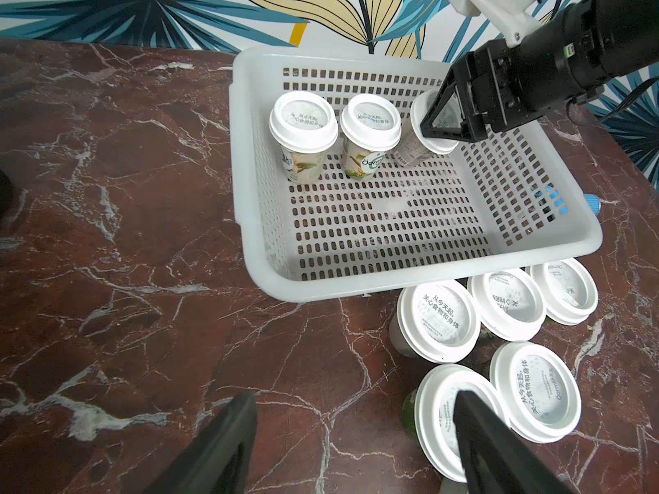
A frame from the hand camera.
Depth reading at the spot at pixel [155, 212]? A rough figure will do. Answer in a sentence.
From the viewpoint of this photo, the spot at pixel [155, 212] is 32 centimeters away.
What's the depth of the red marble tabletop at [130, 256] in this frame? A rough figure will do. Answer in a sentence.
Measured from the camera, the red marble tabletop at [130, 256] is 29 centimeters away.
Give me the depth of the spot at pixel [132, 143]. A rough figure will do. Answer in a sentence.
In this image, the depth of the spot at pixel [132, 143] is roughly 35 centimeters.
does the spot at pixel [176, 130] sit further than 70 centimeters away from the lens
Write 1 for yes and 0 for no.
0
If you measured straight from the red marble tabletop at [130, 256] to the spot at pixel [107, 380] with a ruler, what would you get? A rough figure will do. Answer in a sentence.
As the crow flies, the red marble tabletop at [130, 256] to the spot at pixel [107, 380] is 11 centimeters.
